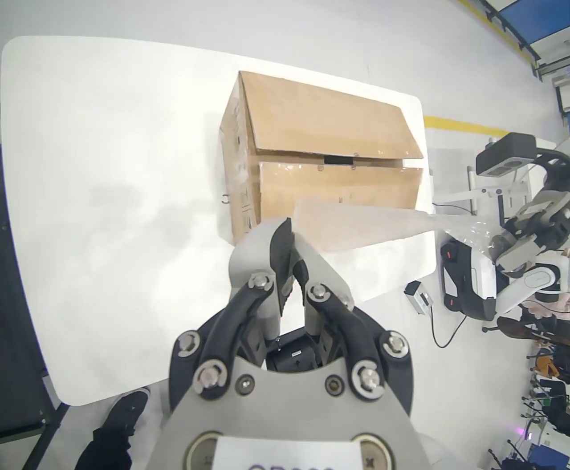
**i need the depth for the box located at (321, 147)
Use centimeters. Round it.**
28 cm, roughly.

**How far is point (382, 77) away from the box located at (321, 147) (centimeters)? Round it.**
~165 cm

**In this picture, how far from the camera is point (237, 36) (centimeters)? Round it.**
That's 100 cm.

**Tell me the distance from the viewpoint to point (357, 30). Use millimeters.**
Roughly 1346 mm from the viewpoint.

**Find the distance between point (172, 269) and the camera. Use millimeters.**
Roughly 374 mm.

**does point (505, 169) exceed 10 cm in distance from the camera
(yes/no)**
Yes

